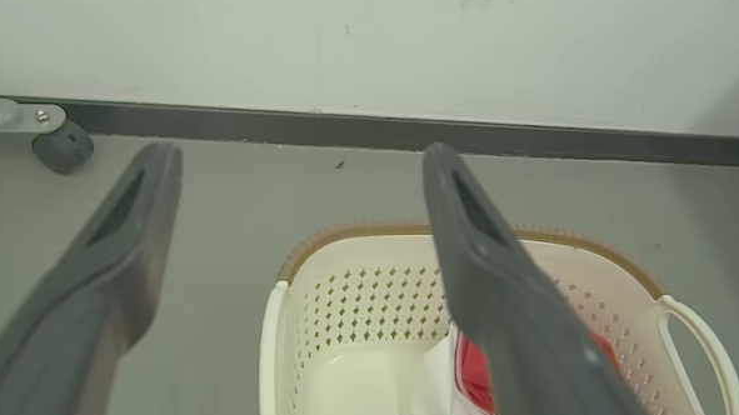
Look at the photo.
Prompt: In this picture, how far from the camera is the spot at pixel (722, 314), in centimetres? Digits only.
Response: 66.0

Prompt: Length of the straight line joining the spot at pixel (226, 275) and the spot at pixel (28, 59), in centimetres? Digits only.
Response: 32.7

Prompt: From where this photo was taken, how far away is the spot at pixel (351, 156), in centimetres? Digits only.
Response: 72.9

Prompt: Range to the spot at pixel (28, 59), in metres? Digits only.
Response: 0.608

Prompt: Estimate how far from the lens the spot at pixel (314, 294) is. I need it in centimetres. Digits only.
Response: 49.2

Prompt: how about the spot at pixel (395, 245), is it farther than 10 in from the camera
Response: Yes

